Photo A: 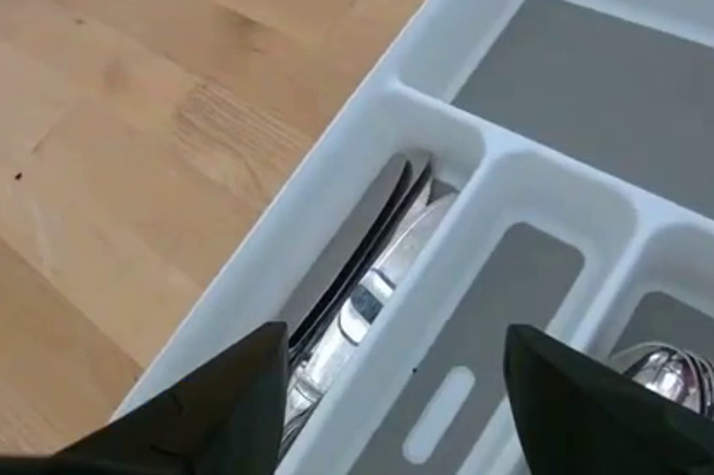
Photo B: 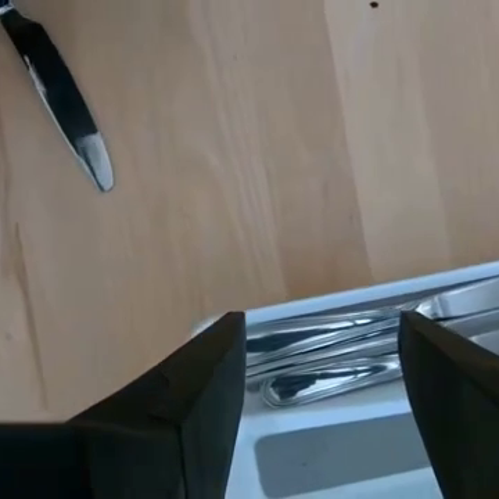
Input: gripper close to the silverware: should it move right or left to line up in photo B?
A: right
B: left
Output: B
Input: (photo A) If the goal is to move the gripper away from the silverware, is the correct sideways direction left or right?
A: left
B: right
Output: A
